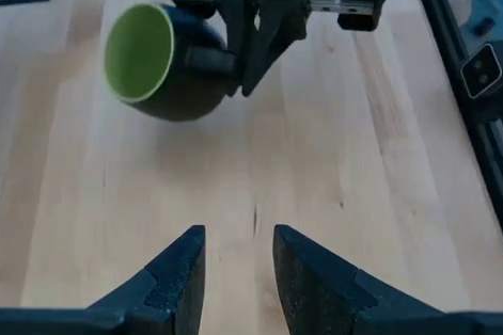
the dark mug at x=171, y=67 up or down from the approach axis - up
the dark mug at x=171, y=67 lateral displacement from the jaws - left by 3.7 cm
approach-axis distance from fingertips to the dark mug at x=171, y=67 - 17.7 cm
